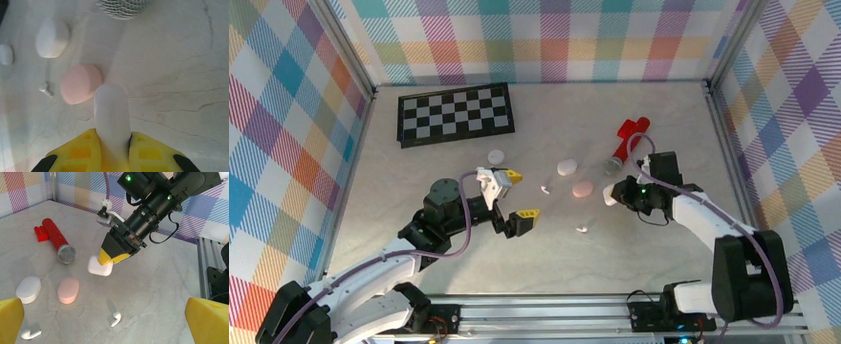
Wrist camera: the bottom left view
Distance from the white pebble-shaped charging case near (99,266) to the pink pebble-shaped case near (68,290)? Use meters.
About 0.085 meters, straight-line.
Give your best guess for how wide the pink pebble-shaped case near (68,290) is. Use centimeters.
Roughly 4.3 centimeters.
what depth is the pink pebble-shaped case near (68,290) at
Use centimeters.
It's 33.6 centimeters away.
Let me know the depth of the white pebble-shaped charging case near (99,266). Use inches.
The white pebble-shaped charging case near (99,266) sits about 14.5 inches away.
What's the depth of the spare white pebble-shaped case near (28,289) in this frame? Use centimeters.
I'd estimate 32.5 centimeters.
